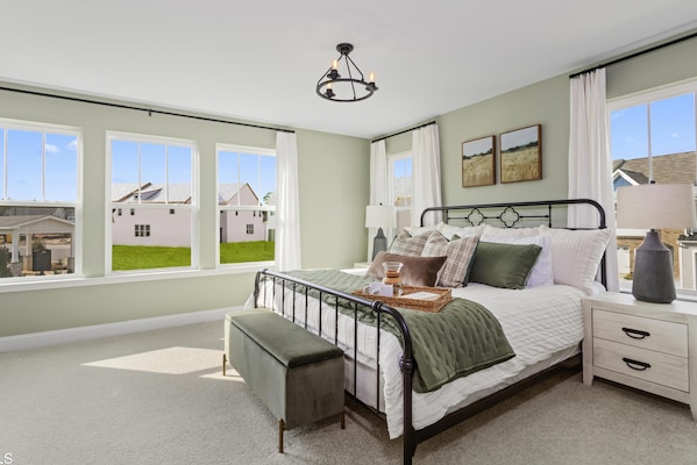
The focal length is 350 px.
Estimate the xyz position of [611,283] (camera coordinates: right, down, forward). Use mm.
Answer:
(2128, 411, 2884)

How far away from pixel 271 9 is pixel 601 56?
267 centimetres

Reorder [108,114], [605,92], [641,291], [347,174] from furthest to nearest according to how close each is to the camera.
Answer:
1. [347,174]
2. [108,114]
3. [605,92]
4. [641,291]

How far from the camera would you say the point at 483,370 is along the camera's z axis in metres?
1.85

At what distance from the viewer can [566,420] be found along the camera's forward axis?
6.89 feet

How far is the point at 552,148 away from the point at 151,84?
391 cm

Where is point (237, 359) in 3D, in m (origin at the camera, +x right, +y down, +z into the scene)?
(-0.74, 0.85, 2.37)

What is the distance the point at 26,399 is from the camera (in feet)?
7.82

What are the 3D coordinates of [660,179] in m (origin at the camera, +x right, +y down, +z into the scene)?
(2.43, -0.41, 2.78)

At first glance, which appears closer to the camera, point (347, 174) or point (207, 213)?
point (207, 213)

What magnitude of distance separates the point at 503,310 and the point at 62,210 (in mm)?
4284

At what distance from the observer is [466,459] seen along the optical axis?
1736mm

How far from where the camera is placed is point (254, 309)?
109 inches

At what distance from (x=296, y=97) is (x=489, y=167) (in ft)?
7.33

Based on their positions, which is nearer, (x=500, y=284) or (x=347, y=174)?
(x=500, y=284)

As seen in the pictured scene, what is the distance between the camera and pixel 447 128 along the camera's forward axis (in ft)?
14.4

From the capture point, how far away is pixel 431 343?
169cm

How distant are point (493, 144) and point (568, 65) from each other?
0.95 metres

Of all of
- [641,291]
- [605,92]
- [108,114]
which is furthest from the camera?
[108,114]

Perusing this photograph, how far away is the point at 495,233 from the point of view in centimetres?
330

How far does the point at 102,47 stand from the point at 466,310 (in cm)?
325

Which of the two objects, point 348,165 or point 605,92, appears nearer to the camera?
point 605,92

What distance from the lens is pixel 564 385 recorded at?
2.54 metres
